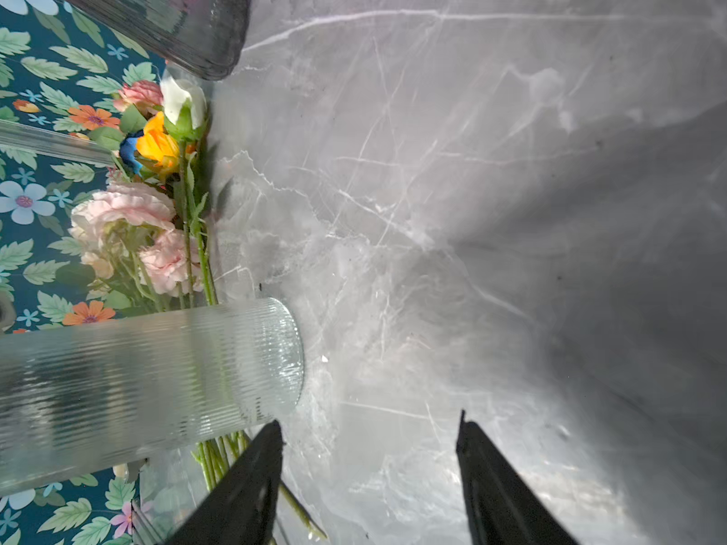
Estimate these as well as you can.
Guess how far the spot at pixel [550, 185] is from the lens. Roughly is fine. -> 11 centimetres from the camera.
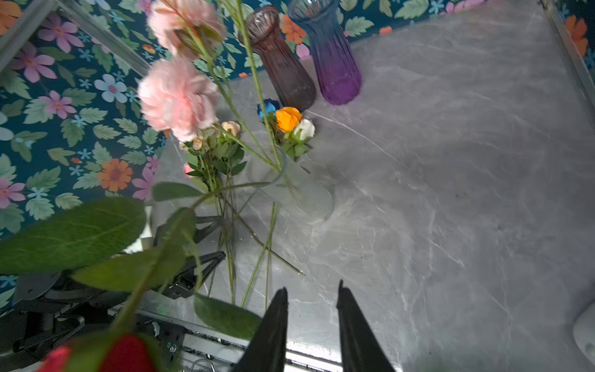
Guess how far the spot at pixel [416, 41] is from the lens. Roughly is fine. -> 52 centimetres from the camera.
